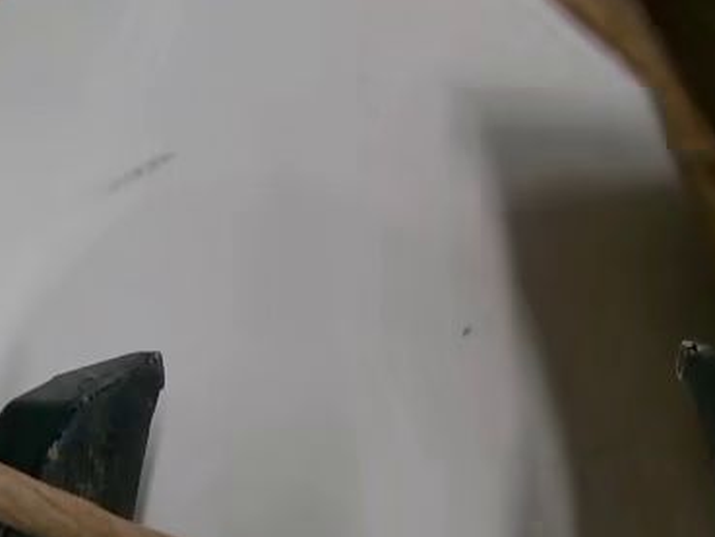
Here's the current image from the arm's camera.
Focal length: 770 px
point (86, 402) or point (440, 258) nearer camera = point (86, 402)
point (367, 268) or point (247, 473) nearer camera = point (247, 473)
point (22, 293) or point (318, 218) nearer camera = point (22, 293)
camera-to-point (338, 392) distance = 13.9 cm
point (338, 392) distance from point (22, 293) = 5.7 cm
point (367, 268) to point (318, 218) dist = 1.4 cm
